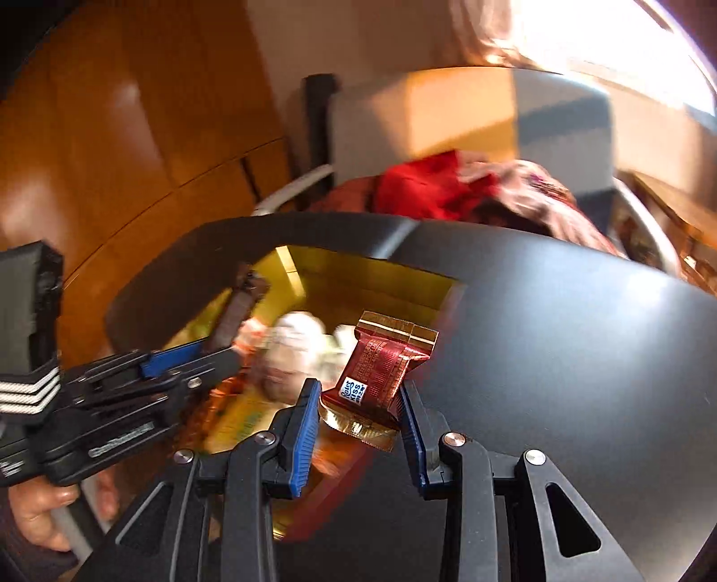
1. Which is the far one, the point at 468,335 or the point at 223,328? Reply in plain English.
Measured from the camera, the farther of the point at 468,335 and the point at 223,328 is the point at 468,335.
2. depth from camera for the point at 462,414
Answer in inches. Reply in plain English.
Seen from the camera, the point at 462,414 lies at a depth of 8.4 inches.
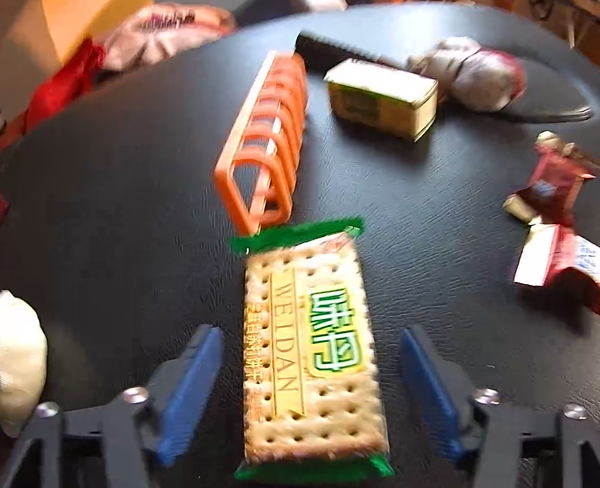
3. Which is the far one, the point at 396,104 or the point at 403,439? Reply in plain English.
Measured from the camera, the farther of the point at 396,104 and the point at 403,439 is the point at 396,104.
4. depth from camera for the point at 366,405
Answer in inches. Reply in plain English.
Seen from the camera, the point at 366,405 lies at a depth of 3.8 inches.
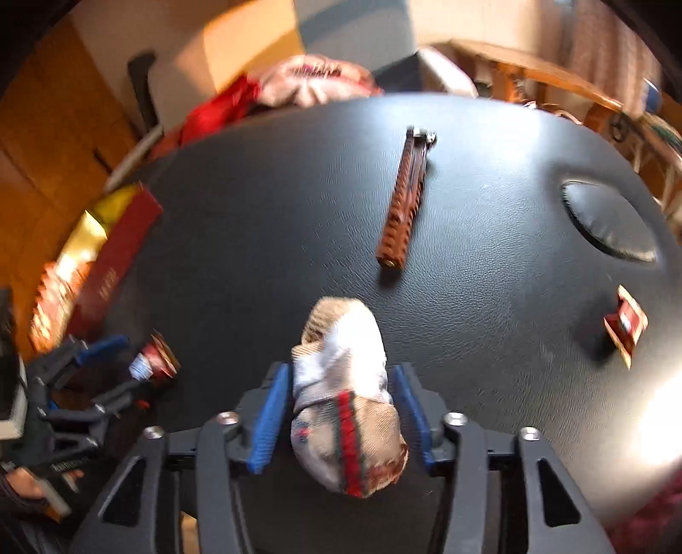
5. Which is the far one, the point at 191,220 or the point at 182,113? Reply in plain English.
Measured from the camera, the farther of the point at 191,220 and the point at 182,113 is the point at 182,113.
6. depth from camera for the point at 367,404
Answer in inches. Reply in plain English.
Seen from the camera, the point at 367,404 lies at a depth of 3.8 inches.
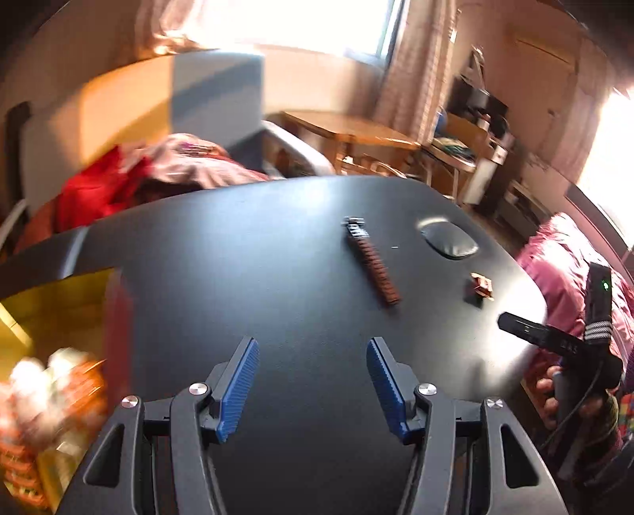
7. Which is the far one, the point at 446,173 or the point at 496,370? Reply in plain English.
Measured from the camera, the farther of the point at 446,173 and the point at 496,370 is the point at 446,173.
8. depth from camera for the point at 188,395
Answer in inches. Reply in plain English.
Seen from the camera, the point at 188,395 lies at a depth of 2.8 inches.
